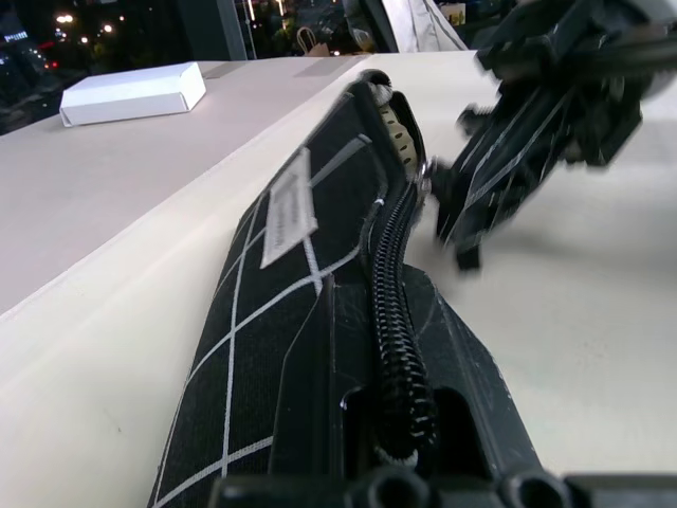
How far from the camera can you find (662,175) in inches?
10.23

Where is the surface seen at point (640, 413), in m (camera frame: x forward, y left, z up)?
(0.142, -0.105, -0.054)

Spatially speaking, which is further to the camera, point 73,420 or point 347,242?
point 73,420

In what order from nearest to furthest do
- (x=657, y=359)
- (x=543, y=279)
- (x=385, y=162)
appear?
(x=385, y=162) → (x=657, y=359) → (x=543, y=279)

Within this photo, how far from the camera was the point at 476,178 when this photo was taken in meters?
0.153

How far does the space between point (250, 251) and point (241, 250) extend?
0.013 meters

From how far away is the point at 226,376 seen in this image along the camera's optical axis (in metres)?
0.130

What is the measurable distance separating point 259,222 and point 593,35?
147 mm

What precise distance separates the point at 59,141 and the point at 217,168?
0.914 feet

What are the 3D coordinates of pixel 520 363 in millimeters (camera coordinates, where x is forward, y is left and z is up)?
(164, -72, -42)

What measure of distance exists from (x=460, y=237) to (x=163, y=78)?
1.624 ft

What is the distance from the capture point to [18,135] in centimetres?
54.5

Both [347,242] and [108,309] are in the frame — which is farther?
[108,309]

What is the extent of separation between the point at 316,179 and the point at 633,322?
0.144 m

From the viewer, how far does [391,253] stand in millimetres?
88

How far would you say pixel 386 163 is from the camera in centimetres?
13.1

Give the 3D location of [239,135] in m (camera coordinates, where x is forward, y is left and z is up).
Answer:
(0.425, 0.099, 0.123)

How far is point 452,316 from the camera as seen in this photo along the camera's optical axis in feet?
0.240

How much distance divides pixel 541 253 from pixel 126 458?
20.8 cm

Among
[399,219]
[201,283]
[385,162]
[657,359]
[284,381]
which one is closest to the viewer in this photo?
[284,381]

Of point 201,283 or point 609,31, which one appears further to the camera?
point 201,283

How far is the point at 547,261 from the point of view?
0.209m

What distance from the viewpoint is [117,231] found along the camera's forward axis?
299 millimetres
